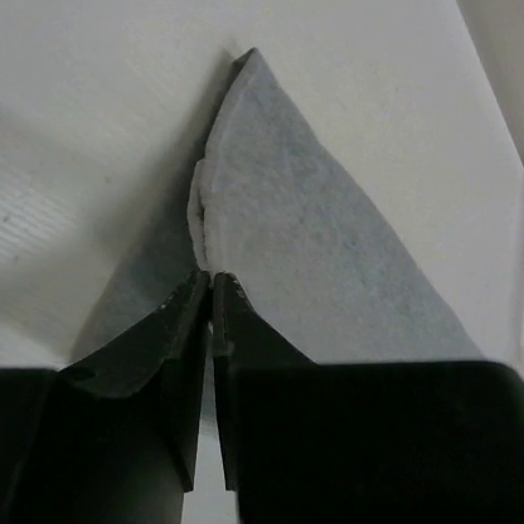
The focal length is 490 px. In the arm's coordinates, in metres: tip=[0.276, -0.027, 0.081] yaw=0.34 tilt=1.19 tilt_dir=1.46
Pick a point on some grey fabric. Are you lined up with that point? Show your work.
Grey fabric: at (280, 214)
Where the gripper would land if lowered straight down: (82, 283)
Offset right in the picture ≈ 0.119 m
Offset up in the picture ≈ 0.039 m
Picture right, in the arm's axes = (cos(yaw), sin(yaw)) = (cos(0.34), sin(0.34)) = (0.943, 0.333)
Picture up, in the arm's axes = (-sin(yaw), cos(yaw)) = (-0.333, 0.943)
Move = offset right · picture right + offset up · picture up = 0.119 · (0.943, 0.333) + 0.039 · (-0.333, 0.943) = (0.099, 0.076) m
Goal = tip + move = (0.276, -0.027) + (0.099, 0.076) = (0.375, 0.049) m
Length of the move = √(0.099² + 0.076²) = 0.125 m
Lined up (within 0.02 m)? 0.125 ≥ 0.02, so no
